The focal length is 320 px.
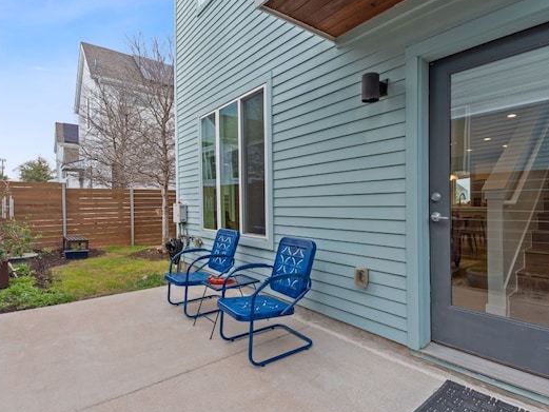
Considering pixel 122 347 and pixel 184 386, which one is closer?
pixel 184 386

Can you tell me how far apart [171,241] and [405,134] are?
4.68 m

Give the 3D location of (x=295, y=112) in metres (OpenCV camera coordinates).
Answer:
(0.23, -0.99, 3.35)

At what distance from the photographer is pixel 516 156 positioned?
191 cm

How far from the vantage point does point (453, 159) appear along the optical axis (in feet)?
7.09

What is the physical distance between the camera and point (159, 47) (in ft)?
32.2

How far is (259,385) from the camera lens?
207 centimetres

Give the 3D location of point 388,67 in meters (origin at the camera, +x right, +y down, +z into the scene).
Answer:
(0.90, -1.09, 2.44)

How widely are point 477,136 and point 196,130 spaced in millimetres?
4543

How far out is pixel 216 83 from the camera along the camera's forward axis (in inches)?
192

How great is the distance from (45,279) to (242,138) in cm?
399

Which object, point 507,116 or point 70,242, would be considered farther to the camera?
point 70,242

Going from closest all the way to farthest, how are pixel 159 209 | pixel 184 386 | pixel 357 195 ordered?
pixel 184 386
pixel 357 195
pixel 159 209

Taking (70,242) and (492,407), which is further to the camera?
(70,242)

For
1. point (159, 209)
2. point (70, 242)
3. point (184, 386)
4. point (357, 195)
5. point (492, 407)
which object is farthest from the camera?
point (159, 209)

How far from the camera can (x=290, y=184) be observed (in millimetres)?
3470

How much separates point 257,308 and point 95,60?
15.6 meters

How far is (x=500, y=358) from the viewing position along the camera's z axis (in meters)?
1.90

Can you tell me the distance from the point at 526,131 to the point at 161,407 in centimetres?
276

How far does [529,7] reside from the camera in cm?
168

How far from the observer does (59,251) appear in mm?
7876

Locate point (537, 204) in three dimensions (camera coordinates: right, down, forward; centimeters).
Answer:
(160, -1, 180)

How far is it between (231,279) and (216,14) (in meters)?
3.93
